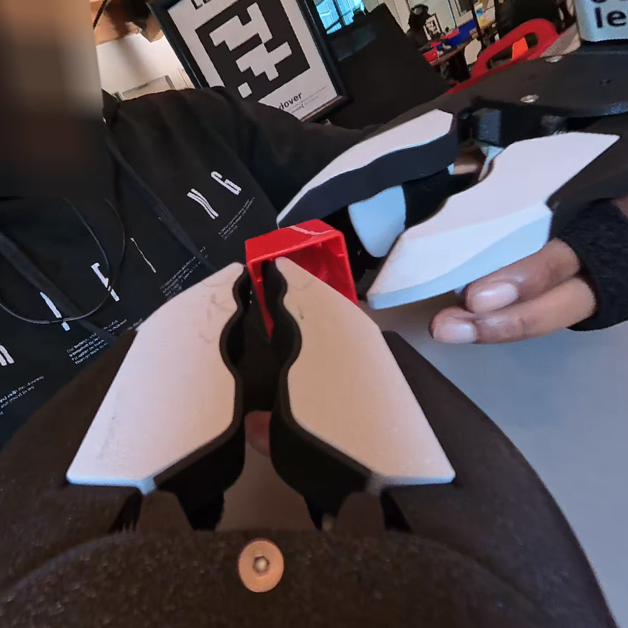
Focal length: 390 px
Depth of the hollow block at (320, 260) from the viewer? 144 millimetres
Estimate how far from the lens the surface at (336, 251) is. 134 millimetres
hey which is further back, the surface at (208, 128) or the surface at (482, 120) the surface at (208, 128)
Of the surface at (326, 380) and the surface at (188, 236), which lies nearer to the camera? the surface at (326, 380)
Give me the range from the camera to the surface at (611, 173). 121 millimetres
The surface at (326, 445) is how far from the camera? 70 millimetres
